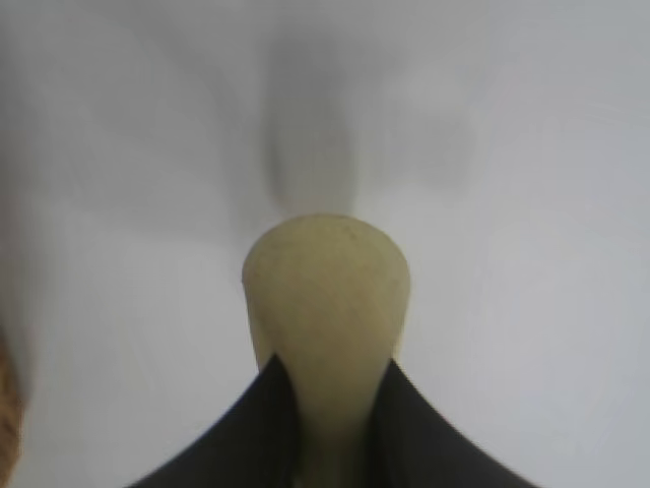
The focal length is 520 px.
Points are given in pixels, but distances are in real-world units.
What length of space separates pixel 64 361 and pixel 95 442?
4.0cm

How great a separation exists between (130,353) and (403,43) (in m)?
0.15

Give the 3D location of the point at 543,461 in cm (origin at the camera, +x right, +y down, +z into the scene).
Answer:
(9.4, 9.3, 21.5)

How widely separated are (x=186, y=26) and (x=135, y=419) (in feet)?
0.49

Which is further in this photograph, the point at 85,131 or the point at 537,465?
the point at 537,465

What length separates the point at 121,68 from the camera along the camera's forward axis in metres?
0.16

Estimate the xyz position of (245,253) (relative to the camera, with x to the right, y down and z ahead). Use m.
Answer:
(-0.025, 0.006, 0.178)

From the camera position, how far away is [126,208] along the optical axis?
175 millimetres

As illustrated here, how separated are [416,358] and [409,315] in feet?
0.07

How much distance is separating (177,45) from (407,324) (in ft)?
0.39

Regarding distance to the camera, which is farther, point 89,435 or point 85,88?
point 89,435

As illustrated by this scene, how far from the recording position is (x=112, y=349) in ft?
0.65

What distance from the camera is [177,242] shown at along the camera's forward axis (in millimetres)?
179

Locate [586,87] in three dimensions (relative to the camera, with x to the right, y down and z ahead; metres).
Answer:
(0.076, -0.042, 0.147)

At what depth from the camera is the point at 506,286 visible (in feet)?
0.59

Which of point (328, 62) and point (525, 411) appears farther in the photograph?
point (525, 411)

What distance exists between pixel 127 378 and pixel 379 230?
11.4cm

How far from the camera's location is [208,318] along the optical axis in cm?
19.0

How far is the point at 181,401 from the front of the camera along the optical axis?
0.20 meters

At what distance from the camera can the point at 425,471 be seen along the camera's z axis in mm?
67

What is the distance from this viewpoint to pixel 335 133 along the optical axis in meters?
0.16
